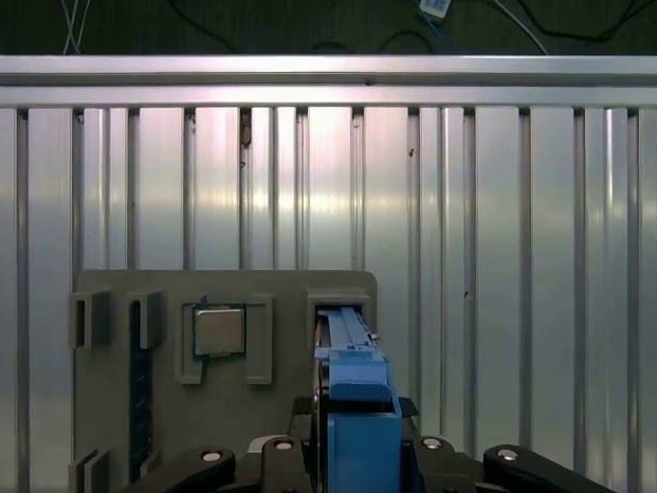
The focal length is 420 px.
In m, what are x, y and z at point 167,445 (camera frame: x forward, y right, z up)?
(0.283, -0.111, -0.138)

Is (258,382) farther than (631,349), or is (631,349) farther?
(631,349)

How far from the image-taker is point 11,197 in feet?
0.965

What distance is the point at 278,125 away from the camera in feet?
0.983

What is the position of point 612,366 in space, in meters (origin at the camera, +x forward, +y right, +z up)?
(0.300, 0.204, -0.087)

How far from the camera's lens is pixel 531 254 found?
301 mm

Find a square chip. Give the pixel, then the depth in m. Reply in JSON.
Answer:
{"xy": [219, 330], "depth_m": 0.277}

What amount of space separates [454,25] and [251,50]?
55.6 centimetres

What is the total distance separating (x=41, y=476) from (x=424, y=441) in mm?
310

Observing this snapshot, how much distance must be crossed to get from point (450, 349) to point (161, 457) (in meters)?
0.215

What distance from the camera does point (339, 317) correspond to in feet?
0.706

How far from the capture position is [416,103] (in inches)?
11.87

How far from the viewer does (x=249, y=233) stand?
0.298 meters

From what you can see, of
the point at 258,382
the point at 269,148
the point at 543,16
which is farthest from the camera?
the point at 543,16

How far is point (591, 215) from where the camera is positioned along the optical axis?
11.92 inches

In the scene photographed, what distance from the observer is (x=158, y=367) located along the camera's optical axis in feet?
0.933

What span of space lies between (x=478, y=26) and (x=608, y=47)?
14.42 inches
